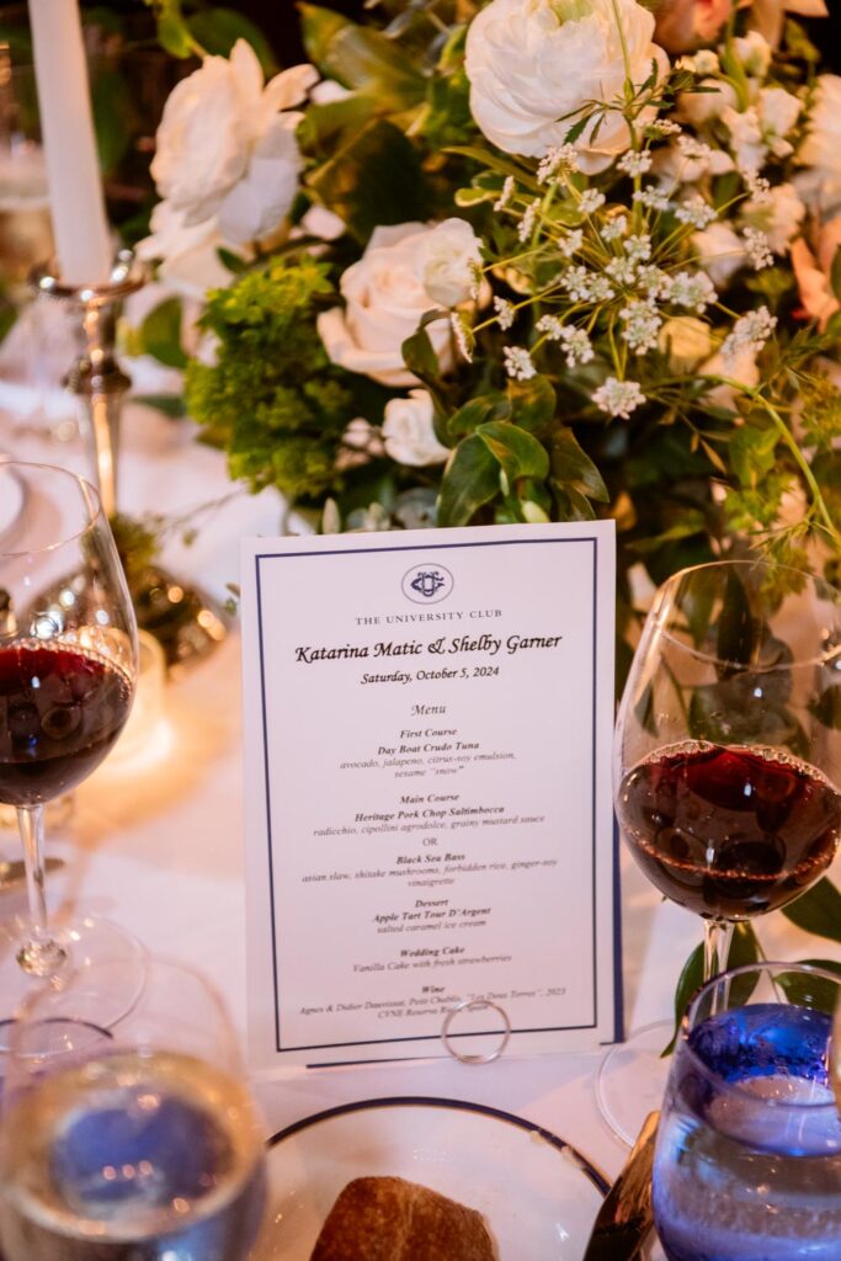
Prompt: Work out how far the silver candlestick holder at (x=101, y=427) is from the camera's viewpoint.
Response: about 98.9 cm

Prompt: Next: the green hydrangea or the white menu card, which is closer to the camera?
Response: the white menu card

Prompt: what depth is the glass stem at (x=40, y=934) at
Response: about 83.6 cm

Prompt: Check whether the distance from the camera to the spot at pixel (x=466, y=945) exceeds 60 cm.
Response: yes

Prompt: I'd like to know which is nearer the camera: the spot at pixel (x=717, y=809) or the white rose at (x=232, y=143).
Response: the spot at pixel (x=717, y=809)

Prompt: Distance of the spot at pixel (x=711, y=115) from the lens?
Response: about 83.7 cm

